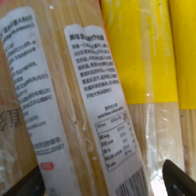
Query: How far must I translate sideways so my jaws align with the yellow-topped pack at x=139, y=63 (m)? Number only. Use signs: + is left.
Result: -0.036
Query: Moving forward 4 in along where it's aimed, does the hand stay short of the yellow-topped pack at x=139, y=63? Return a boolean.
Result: False
